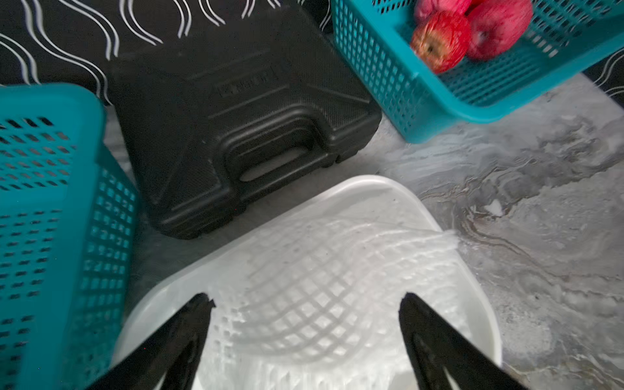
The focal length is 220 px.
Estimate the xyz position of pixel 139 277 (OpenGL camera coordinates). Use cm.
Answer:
(-15.6, -8.1, -20.3)

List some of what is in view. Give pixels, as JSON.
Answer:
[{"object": "foam net", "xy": [321, 286]}]

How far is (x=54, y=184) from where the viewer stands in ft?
0.68

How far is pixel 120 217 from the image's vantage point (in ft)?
0.60

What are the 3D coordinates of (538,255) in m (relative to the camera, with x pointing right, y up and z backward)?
(0.250, -0.072, -0.236)

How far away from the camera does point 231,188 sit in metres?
0.18

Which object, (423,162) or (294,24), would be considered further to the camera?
(423,162)

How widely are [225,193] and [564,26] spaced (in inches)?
19.47

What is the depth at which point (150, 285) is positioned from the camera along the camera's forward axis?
20.2 cm

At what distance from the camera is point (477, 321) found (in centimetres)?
15.8

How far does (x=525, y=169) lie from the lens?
0.891 feet

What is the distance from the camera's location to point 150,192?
16.9 centimetres

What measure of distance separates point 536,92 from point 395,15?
253mm

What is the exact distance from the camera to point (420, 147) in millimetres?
273

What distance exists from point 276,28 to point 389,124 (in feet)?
0.55

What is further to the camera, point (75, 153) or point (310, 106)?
point (310, 106)

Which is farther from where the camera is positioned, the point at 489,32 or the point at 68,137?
the point at 489,32

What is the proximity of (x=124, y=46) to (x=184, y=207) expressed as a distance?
211mm
